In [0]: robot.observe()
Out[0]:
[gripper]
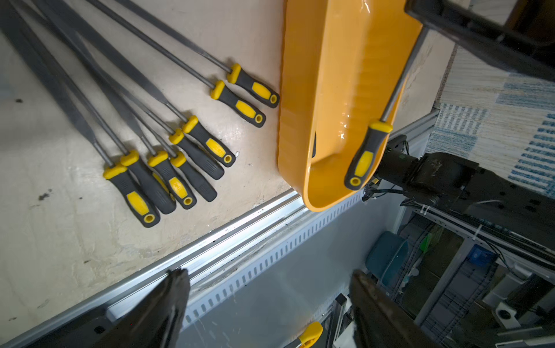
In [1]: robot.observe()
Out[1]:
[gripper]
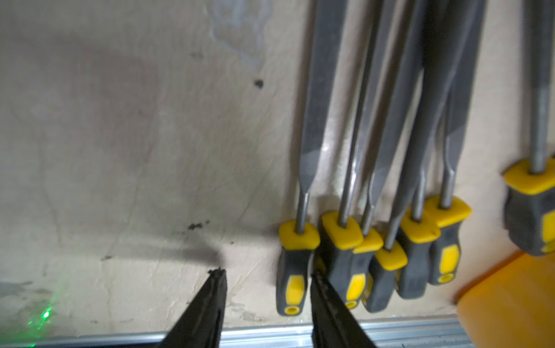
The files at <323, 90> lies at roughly 0.057 meters from the camera.
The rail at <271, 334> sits 0.157 meters from the camera.
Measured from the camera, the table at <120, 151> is 0.062 meters away.
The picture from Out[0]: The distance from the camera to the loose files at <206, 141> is 0.180 meters.
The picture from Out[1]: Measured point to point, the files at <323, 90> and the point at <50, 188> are 0.095 meters apart.
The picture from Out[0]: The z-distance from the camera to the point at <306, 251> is 0.387 meters.
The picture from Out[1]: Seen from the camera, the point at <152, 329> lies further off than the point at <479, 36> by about 0.077 meters.
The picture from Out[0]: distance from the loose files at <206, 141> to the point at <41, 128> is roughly 0.105 meters
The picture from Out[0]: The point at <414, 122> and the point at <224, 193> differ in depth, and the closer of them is the point at <224, 193>.
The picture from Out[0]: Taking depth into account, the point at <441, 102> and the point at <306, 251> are 0.542 meters apart.
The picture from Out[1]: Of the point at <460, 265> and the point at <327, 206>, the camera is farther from the point at <460, 265>.
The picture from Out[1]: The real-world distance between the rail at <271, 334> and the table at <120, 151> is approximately 0.167 meters.
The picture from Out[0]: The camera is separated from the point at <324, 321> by 0.649 meters.
